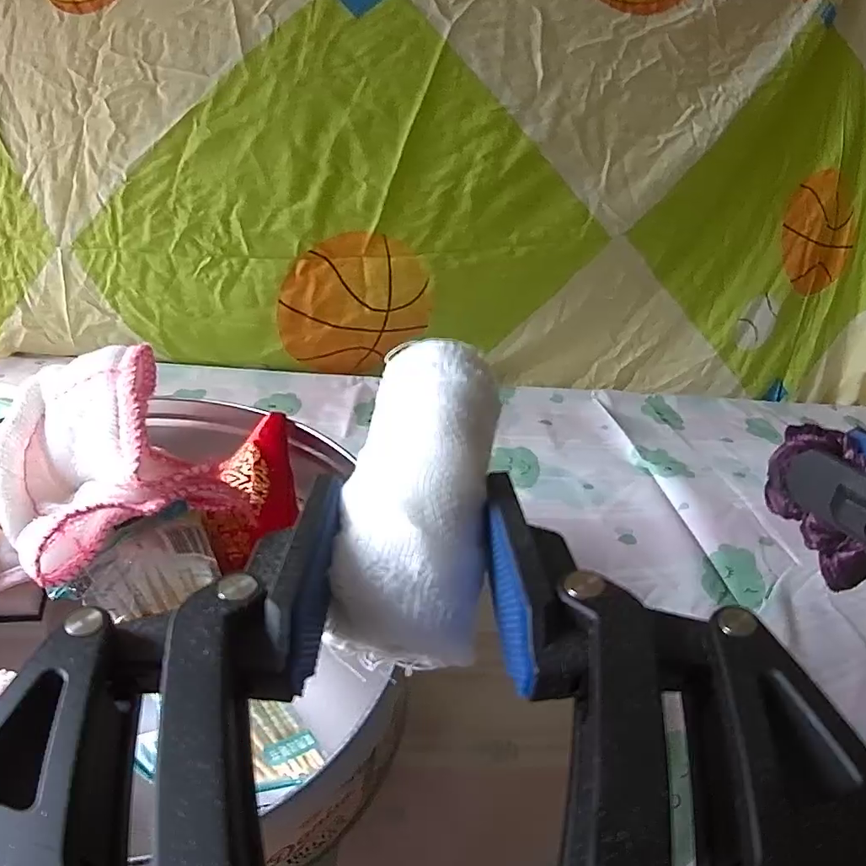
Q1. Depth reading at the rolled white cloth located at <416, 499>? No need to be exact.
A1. roughly 10 cm

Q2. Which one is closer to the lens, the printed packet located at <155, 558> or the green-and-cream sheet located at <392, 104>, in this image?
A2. the printed packet

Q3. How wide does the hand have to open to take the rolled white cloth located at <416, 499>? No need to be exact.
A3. roughly 3 cm

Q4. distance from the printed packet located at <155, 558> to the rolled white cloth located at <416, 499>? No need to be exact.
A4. roughly 11 cm

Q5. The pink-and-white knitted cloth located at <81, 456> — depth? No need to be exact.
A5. roughly 17 cm

